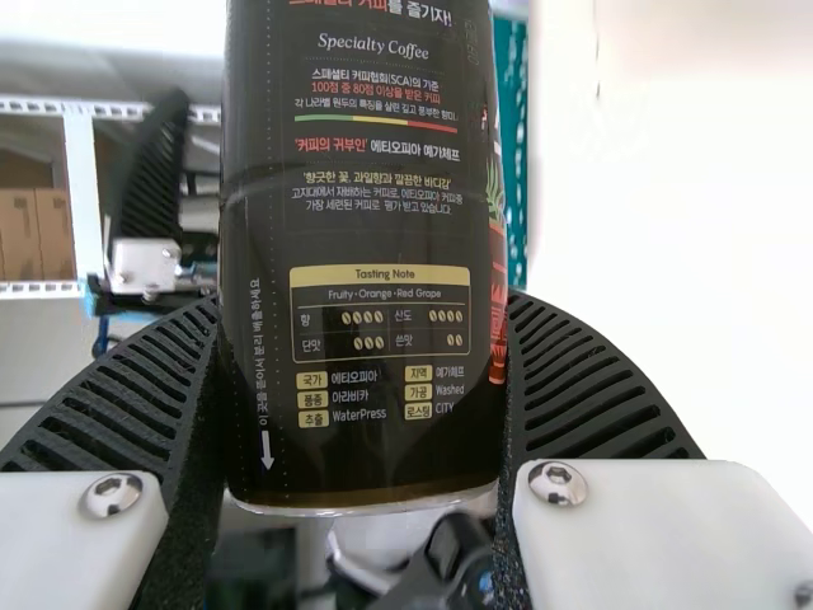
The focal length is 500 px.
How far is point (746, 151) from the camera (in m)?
0.308
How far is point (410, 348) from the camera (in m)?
0.087
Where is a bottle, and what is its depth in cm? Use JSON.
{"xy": [362, 292], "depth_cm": 8.6}
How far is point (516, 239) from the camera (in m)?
0.594
